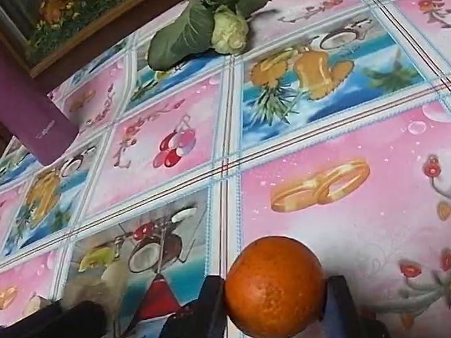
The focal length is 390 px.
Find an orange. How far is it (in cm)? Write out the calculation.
Location: (274, 286)
Edges: (224, 288), (324, 288)
Apparent size = 324 - 224 = 100 px
Actual size ≈ 3.0 cm
Distance = focal length × actual size / apparent size = 390 × 3.0 / 100 = 11.7 cm
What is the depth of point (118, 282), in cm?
21.6
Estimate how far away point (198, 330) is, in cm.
9.2
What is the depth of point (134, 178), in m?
0.283
